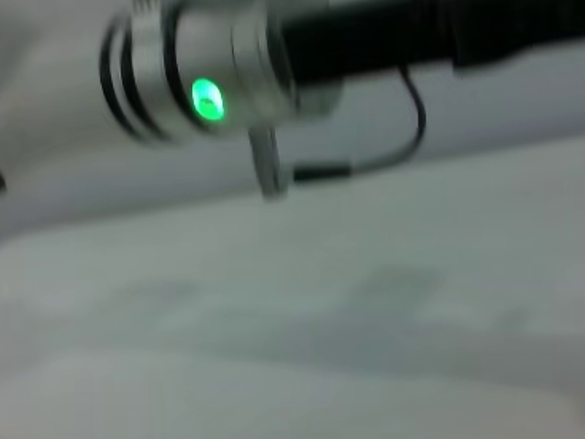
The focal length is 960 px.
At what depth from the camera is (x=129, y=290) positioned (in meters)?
0.611

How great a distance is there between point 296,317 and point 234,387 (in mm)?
82

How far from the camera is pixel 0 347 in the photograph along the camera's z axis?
550 mm

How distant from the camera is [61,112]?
1.272ft

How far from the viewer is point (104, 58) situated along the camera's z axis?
14.59 inches

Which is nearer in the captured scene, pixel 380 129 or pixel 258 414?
pixel 258 414

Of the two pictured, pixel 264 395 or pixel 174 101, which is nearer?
pixel 174 101

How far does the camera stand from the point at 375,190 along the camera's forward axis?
2.456 ft

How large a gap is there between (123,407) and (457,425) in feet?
0.534

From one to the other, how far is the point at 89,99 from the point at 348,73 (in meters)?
0.112

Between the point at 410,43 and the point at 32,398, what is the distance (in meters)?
0.288

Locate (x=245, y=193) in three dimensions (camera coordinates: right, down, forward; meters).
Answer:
(-0.038, -0.021, 0.776)

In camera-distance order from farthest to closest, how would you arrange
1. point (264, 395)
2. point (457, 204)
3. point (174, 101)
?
1. point (457, 204)
2. point (264, 395)
3. point (174, 101)

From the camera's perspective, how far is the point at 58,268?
662 mm

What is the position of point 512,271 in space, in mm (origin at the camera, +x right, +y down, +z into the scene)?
(131, 31, 571)

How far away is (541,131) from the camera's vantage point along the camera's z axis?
0.801m

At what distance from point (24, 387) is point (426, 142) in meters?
0.409

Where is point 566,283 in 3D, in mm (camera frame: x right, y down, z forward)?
(154, 36, 543)

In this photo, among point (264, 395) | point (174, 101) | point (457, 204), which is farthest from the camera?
point (457, 204)

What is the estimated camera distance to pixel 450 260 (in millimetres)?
600

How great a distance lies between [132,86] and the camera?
362 millimetres

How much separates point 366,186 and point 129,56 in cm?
41.8
